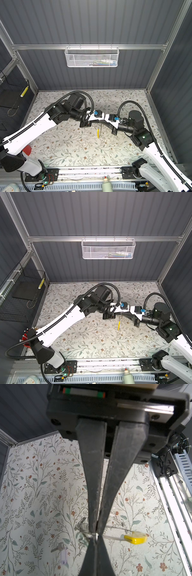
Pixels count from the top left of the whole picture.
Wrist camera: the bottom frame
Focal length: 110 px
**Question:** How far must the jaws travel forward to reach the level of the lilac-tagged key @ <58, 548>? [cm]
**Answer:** 18.0 centimeters in the pointing direction.

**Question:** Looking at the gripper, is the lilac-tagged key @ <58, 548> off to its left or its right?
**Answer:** I'm going with left.

